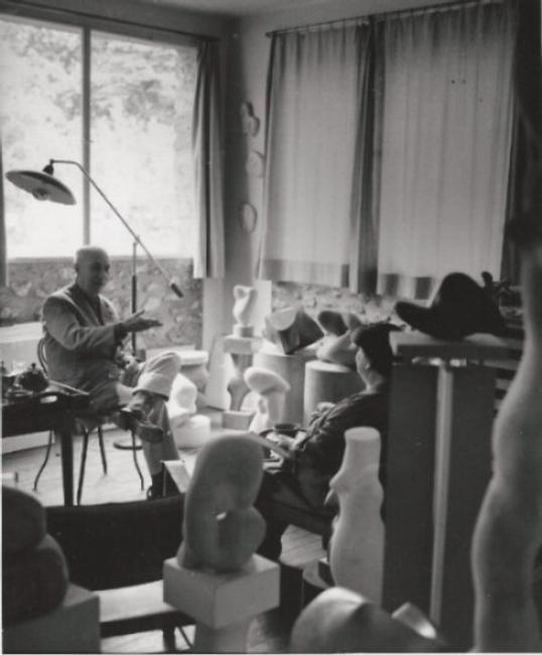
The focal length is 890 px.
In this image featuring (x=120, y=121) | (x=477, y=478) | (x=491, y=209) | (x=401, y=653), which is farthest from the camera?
(x=120, y=121)

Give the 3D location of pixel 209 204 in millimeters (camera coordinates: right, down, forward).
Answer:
(-464, -924, 6668)

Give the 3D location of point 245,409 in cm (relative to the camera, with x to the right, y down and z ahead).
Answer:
(-18, 58, 634)

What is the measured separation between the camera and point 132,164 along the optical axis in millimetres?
6098

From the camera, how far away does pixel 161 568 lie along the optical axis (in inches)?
98.6

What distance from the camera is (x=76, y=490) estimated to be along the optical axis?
4672mm

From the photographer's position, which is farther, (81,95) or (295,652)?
(81,95)

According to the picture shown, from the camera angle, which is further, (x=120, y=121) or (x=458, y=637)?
(x=120, y=121)

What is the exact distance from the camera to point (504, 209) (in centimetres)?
493

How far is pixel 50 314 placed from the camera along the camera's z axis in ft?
14.9

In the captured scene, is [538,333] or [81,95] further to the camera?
[81,95]

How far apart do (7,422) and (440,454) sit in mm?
2153

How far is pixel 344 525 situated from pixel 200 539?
0.43 metres

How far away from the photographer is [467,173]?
5.12m

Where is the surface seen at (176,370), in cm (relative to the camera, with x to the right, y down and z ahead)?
(-48, 22, 450)

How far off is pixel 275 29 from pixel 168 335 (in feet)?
7.72

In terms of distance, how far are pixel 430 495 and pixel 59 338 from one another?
9.63 ft

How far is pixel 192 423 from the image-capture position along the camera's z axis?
18.9ft

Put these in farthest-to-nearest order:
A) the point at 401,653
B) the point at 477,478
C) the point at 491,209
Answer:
the point at 491,209, the point at 477,478, the point at 401,653

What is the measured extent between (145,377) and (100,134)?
83.8 inches

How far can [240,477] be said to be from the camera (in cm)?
170

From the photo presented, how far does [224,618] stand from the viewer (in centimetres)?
168

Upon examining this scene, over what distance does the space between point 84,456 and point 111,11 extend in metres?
3.16
